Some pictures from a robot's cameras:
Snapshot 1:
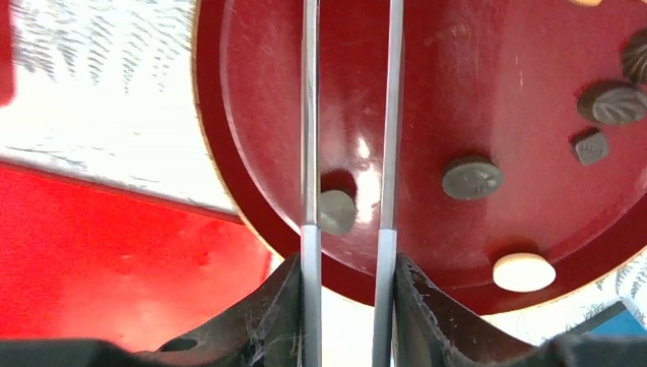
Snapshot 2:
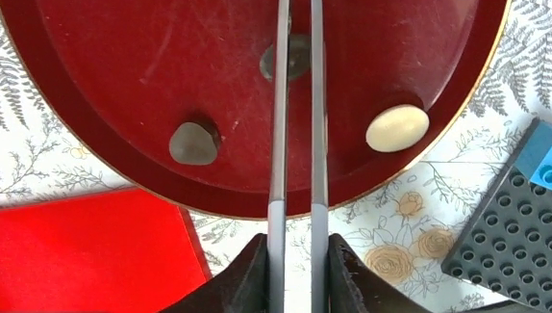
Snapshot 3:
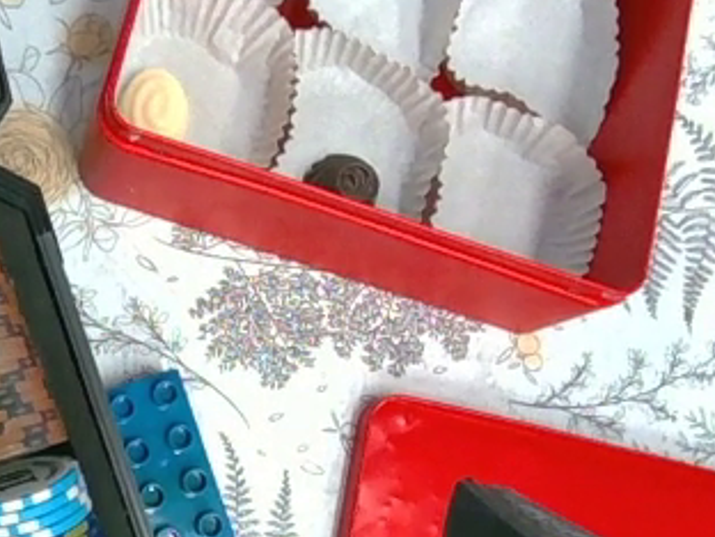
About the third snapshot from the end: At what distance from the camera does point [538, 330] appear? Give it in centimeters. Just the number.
32.3
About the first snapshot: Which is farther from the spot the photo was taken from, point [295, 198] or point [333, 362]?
point [333, 362]
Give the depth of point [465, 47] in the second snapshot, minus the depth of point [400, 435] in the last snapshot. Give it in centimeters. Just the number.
-13.6
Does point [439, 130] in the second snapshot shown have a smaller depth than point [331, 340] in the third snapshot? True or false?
true
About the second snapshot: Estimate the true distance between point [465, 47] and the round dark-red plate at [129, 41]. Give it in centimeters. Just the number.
21.7
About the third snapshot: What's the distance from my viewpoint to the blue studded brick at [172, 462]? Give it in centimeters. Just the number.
33.1
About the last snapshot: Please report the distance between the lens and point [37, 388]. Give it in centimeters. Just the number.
27.9
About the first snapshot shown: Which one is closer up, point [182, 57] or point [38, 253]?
point [182, 57]
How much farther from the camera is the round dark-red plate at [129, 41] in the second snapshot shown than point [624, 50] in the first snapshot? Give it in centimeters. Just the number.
5.4
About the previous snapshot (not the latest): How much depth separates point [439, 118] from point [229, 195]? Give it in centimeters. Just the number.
5.6
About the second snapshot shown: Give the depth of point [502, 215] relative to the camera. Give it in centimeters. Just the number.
27.8
